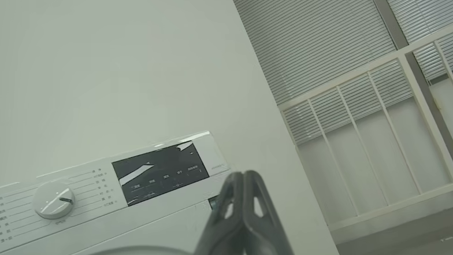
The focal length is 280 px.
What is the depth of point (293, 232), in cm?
130.2
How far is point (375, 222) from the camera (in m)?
2.05
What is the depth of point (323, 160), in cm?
209.9
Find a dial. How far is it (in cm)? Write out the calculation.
Location: (54, 201)
Edge pixels: (53, 181), (53, 219)
Apparent size = 219 − 181 = 38 px
Real size ≈ 5.7 cm
Distance from the camera = focal length × real size / apparent size = 280 × 5.7 / 38 = 42.0 cm
